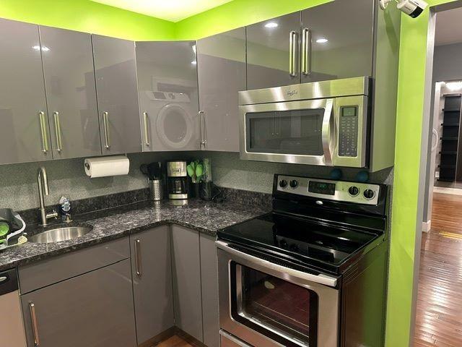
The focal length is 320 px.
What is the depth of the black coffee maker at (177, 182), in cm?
264.3
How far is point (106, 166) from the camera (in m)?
2.25
